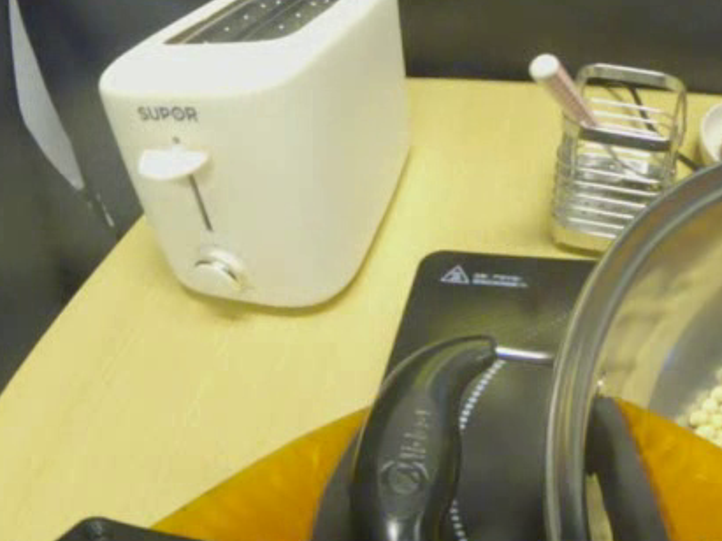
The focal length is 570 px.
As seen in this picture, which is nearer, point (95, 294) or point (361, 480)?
point (361, 480)

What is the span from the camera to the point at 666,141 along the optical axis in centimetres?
29.2

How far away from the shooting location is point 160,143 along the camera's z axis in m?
0.28

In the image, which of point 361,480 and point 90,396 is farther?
point 90,396

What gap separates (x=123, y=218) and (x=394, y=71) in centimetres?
61.6

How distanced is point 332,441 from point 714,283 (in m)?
0.15

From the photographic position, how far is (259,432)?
1.013 feet

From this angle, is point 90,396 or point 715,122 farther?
point 715,122

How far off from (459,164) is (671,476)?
1.346 feet

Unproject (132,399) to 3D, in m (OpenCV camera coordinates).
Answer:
(-0.148, 0.098, 0.333)

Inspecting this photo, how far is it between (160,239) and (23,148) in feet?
1.48

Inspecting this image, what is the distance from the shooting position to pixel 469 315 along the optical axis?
0.919ft

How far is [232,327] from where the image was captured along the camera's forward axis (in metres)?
0.37

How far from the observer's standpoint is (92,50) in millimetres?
635

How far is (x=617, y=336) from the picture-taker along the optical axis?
15.6cm

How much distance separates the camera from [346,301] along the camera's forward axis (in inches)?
14.75

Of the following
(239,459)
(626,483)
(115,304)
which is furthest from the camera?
(115,304)

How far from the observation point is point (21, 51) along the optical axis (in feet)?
2.07

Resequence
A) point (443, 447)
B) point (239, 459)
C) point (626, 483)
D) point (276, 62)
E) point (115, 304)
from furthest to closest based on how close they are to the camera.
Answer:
point (115, 304) > point (239, 459) > point (276, 62) > point (443, 447) > point (626, 483)

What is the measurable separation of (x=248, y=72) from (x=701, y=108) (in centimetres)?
47.4

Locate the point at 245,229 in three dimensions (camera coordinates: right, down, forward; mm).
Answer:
(-66, -25, 315)

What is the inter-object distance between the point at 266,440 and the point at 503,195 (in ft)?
0.90

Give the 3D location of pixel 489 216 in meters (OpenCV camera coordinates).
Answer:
(0.097, -0.045, 0.416)
